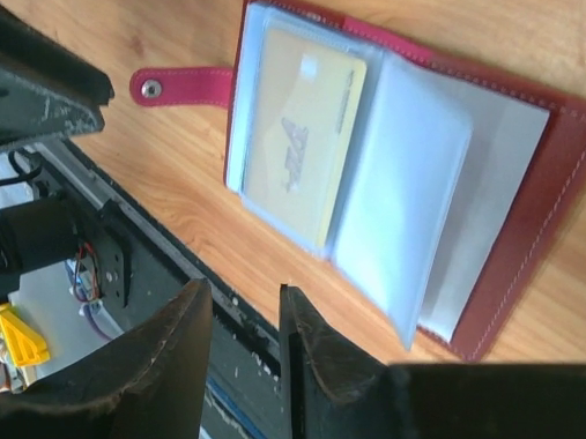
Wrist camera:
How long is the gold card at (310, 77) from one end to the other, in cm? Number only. 8.4
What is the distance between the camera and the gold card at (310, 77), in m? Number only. 0.201
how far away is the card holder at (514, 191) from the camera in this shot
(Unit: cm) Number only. 15.7
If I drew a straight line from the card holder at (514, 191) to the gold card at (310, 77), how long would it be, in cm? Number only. 9.0
